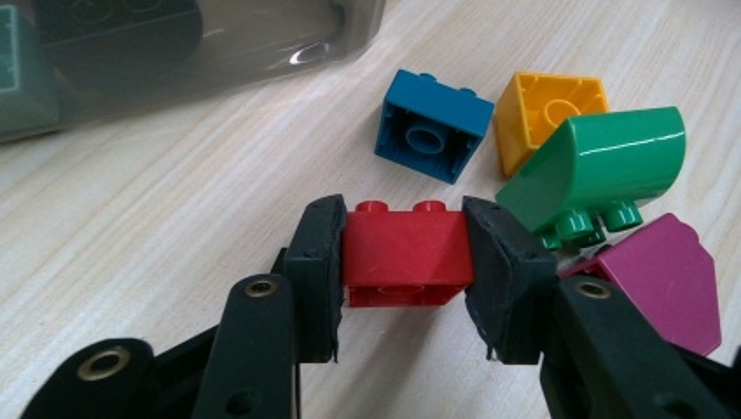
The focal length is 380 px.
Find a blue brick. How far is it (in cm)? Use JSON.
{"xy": [432, 123], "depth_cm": 12.1}
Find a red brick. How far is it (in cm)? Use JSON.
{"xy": [402, 254], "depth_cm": 8.8}
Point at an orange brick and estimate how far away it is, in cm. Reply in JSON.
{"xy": [546, 109], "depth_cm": 12.9}
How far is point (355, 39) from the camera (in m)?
0.146
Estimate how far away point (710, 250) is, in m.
0.137
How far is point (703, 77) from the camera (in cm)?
17.2
